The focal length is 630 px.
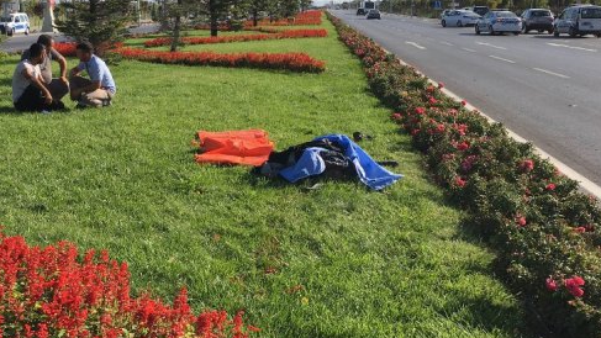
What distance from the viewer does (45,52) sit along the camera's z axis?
30.1ft

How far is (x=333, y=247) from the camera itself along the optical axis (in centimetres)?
429

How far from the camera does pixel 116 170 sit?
6.00m

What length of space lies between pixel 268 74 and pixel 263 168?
9.52 metres

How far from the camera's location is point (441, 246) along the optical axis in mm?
4343

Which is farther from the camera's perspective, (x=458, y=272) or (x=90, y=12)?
(x=90, y=12)

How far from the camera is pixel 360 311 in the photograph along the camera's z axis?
339 centimetres

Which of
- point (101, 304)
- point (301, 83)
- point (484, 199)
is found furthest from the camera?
point (301, 83)

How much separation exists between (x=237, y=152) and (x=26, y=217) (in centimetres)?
243

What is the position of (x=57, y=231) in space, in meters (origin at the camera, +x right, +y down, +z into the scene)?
(-1.70, 0.44, 4.37)

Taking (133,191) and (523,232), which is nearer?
(523,232)

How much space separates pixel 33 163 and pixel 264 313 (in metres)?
3.84

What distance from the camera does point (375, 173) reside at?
5922mm

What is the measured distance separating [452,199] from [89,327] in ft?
12.0

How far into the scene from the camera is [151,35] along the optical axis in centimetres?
3632

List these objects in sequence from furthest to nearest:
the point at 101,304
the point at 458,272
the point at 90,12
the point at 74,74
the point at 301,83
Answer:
1. the point at 90,12
2. the point at 301,83
3. the point at 74,74
4. the point at 458,272
5. the point at 101,304

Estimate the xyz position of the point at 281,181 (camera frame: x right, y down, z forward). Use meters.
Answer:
(-0.17, 0.12, 5.72)

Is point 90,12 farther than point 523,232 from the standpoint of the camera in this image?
Yes

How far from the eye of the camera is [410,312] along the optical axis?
3.38m

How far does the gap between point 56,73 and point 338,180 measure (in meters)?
11.6

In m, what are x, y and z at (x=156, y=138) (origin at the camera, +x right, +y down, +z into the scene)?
(-1.70, -0.36, 7.41)

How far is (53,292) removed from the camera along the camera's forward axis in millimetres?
2686

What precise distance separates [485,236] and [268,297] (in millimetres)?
1850
